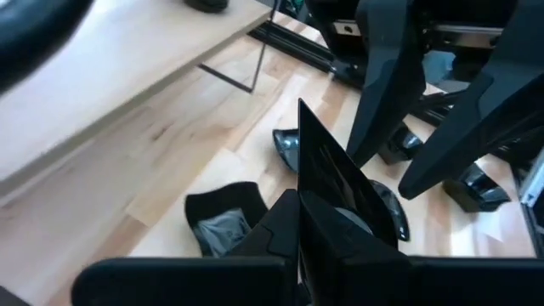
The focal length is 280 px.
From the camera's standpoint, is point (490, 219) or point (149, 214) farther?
point (490, 219)

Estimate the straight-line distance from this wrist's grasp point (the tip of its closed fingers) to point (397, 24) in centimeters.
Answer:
9.0

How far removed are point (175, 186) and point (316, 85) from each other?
36.1 cm

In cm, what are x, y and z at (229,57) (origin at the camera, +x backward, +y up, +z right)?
(-54.8, 19.6, -8.7)

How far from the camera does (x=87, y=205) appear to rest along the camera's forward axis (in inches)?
11.50

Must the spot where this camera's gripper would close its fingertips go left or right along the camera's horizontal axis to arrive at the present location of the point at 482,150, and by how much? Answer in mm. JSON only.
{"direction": "right", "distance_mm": 73}

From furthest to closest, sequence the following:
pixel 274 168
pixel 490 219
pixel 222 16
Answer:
pixel 490 219
pixel 274 168
pixel 222 16

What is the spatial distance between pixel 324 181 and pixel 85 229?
0.897ft

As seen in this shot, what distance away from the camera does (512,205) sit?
19.07 inches

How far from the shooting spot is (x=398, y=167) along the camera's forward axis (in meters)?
0.468

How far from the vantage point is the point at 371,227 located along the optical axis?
0.124 meters

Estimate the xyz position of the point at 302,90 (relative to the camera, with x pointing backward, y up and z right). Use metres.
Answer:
(-0.540, 0.128, 0.056)

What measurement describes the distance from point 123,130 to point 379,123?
347mm

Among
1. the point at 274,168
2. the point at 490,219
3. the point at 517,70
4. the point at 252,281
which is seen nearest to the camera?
the point at 252,281

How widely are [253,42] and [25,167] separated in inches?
21.11

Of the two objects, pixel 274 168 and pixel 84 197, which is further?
pixel 274 168

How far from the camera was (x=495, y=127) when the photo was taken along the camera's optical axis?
10.2cm

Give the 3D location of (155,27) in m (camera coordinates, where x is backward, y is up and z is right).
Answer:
(-0.277, 0.130, -0.119)

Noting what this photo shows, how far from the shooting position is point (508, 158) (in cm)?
56.5

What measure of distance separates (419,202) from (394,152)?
87 millimetres

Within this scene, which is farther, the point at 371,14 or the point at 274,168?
the point at 274,168

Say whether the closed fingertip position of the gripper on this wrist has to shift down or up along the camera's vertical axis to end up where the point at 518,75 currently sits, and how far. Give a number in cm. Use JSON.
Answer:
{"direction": "up", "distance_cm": 4.6}

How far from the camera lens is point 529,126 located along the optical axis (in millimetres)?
111

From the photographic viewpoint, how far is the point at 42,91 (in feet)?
0.620

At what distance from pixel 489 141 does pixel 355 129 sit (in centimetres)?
5.1

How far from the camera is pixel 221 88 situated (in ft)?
1.570

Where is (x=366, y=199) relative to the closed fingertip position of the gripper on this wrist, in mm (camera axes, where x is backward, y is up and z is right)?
(-13, 0, 31)
